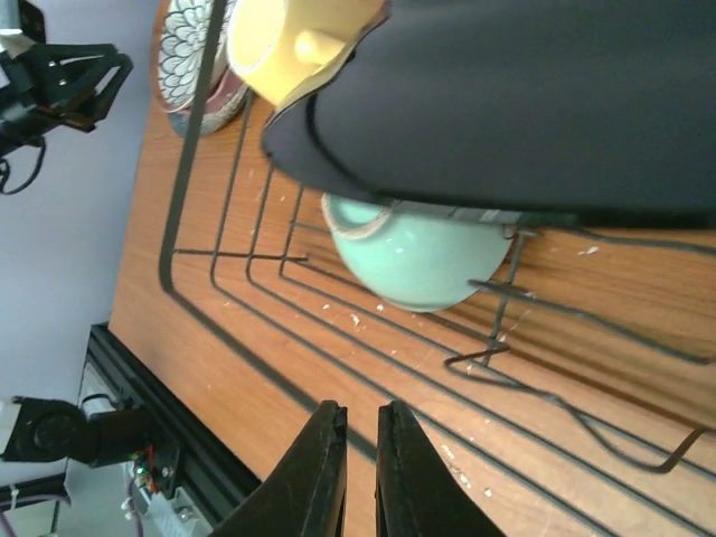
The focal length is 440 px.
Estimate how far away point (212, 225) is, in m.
0.504
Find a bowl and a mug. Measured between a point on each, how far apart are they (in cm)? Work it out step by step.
Bowl: pixel (416, 260), depth ≈ 22.3 cm
Mug: pixel (282, 41), depth ≈ 22.3 cm
Gap across the image ≈ 13.1 cm
Depth gap = 22.3 - 22.3 = 0.0 cm
Straight-line distance = √(gap across the image² + depth gap²) = √(13.1² + 0.0²) = 13.1 cm
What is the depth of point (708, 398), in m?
0.185
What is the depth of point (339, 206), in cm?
24.0
